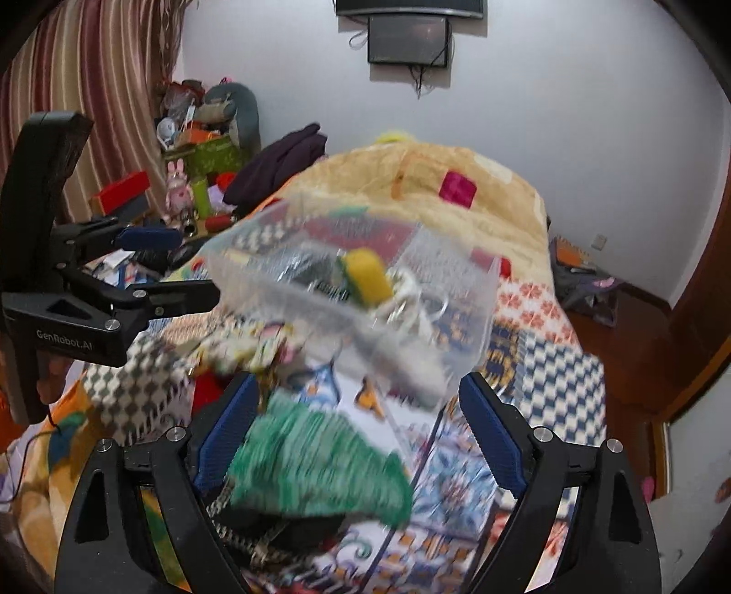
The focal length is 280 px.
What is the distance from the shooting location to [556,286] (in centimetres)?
110.4

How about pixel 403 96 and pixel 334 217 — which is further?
pixel 403 96

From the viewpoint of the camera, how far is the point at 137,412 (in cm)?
18.4

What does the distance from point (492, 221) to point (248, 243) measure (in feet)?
1.764

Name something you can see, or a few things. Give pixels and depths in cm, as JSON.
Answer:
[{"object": "box", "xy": [466, 320], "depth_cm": 28.5}, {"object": "green knitted cloth", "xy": [315, 462], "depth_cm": 13.2}]

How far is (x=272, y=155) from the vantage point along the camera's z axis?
0.811 meters

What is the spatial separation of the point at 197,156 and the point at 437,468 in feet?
5.709

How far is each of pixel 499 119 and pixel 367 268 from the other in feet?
4.573

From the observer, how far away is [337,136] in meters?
1.433

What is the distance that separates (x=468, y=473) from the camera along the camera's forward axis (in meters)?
0.176

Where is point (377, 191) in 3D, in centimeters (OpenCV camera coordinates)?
(5.0, -27.8, 66.5)

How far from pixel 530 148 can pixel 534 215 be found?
32.83 inches

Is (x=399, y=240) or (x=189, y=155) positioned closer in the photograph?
(x=399, y=240)

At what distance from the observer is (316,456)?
0.134 m

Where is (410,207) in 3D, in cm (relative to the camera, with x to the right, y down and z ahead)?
(11.5, -20.6, 58.1)

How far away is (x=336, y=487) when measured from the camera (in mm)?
130

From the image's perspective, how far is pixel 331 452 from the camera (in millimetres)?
139

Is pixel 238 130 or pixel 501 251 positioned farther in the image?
pixel 238 130
